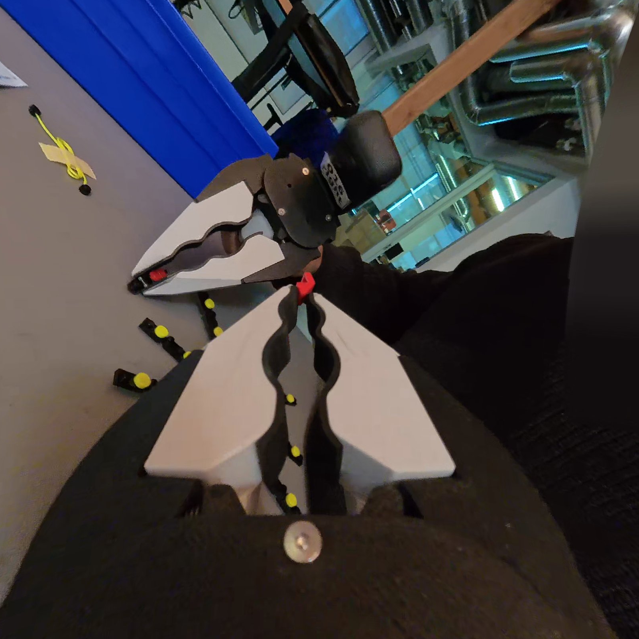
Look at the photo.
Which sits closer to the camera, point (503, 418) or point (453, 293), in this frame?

point (503, 418)

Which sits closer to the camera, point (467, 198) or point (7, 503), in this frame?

point (7, 503)

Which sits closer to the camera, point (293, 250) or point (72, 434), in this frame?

point (72, 434)

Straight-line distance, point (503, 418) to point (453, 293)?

16.1 centimetres

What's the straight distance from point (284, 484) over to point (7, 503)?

15.8 centimetres

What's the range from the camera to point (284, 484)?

22.8 centimetres

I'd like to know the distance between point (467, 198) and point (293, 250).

487.5 centimetres

